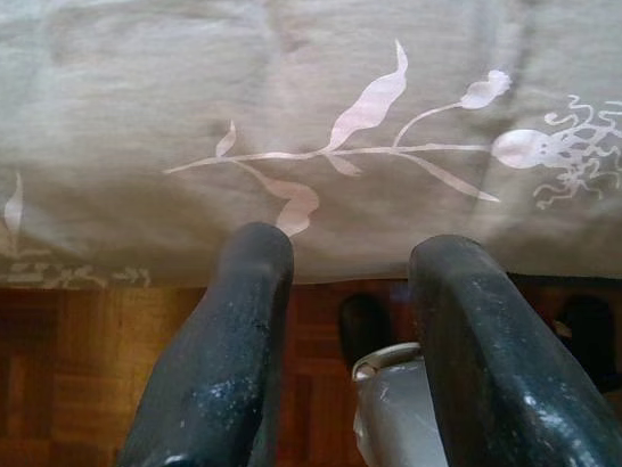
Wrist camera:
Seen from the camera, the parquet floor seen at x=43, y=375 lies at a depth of 75.6 cm.
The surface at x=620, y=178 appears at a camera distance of 23.7 cm.
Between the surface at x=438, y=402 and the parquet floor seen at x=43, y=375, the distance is 83.7 cm.
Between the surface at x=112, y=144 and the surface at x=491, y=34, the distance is 21.9 cm.
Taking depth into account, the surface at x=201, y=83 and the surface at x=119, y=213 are 9.1 cm apart.
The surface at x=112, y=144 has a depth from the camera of 26.2 cm.
